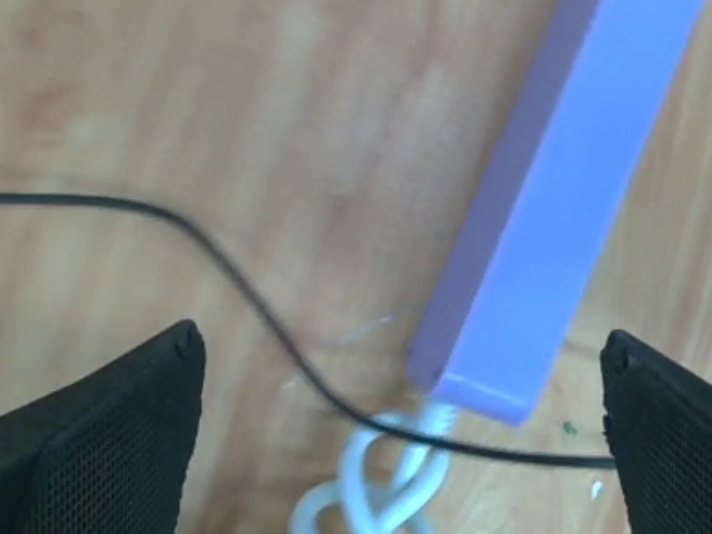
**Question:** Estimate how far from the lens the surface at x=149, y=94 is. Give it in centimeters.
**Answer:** Depth: 26.5 cm.

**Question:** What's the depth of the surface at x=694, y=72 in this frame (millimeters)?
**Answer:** About 289 mm from the camera.

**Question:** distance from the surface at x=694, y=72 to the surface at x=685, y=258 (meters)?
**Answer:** About 0.071 m, straight-line.

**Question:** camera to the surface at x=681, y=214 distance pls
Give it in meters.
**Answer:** It's 0.291 m away.

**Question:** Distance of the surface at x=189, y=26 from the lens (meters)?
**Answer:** 0.265 m or so.

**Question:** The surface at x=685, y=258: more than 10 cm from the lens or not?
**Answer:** Yes.

